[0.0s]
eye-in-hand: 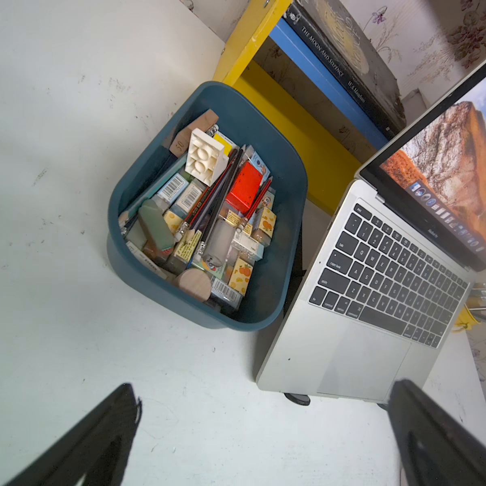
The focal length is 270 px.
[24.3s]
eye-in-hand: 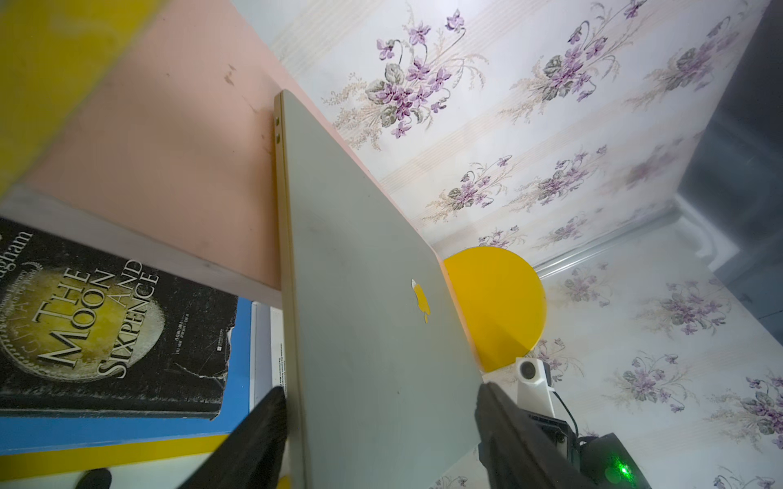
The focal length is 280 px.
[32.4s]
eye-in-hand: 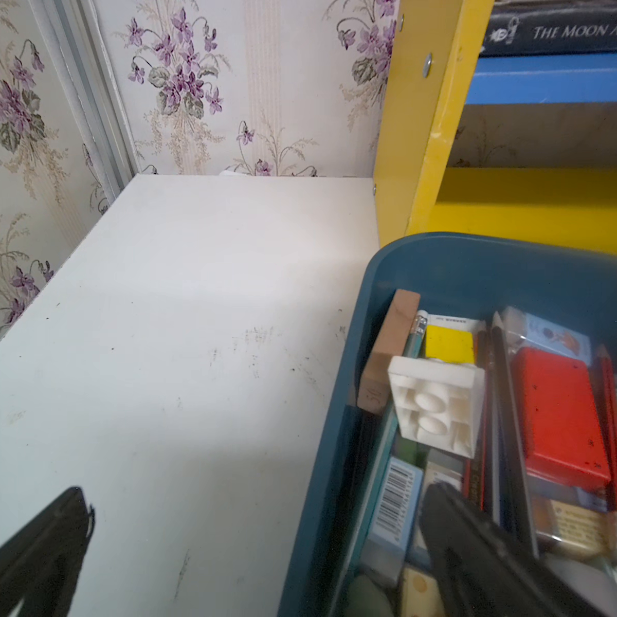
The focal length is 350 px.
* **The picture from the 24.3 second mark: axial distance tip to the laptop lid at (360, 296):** 5.5 centimetres
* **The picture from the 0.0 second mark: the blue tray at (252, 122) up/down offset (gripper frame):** Up 5.7 centimetres
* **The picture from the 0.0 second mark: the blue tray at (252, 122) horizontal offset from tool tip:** Left 1.8 centimetres
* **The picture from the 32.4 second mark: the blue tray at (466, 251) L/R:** Right
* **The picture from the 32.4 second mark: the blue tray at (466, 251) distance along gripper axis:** 13.3 centimetres
